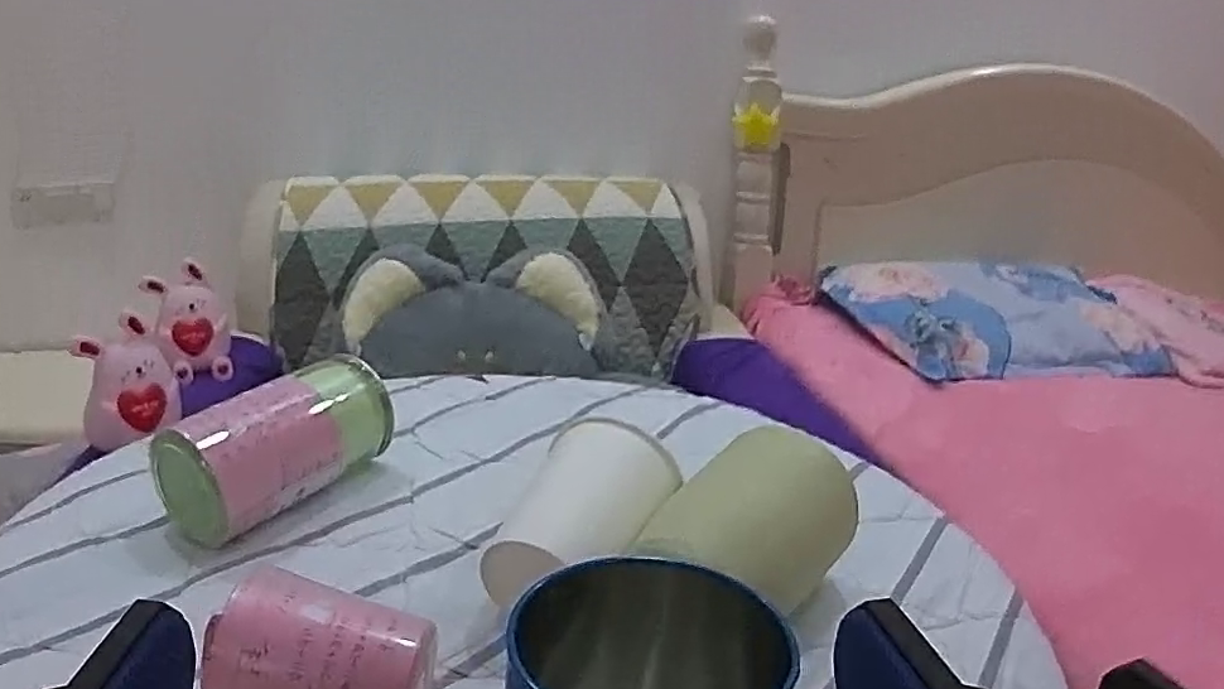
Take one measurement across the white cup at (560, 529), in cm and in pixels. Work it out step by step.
True size ≈ 10.3 cm
Edges: (496, 606), (642, 432)
Apparent size = sqrt((642 - 496)^2 + (606 - 432)^2) = 227 px
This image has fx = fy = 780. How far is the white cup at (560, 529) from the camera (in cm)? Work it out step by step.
Depth = focal length * true size / apparent size = 780 * 10.3 / 227 = 35.4 cm
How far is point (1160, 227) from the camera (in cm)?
135.2
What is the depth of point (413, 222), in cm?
118.4
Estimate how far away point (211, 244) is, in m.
1.34
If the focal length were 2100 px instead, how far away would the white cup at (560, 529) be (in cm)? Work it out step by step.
Depth = focal length * true size / apparent size = 2100 * 10.3 / 227 = 95.3 cm
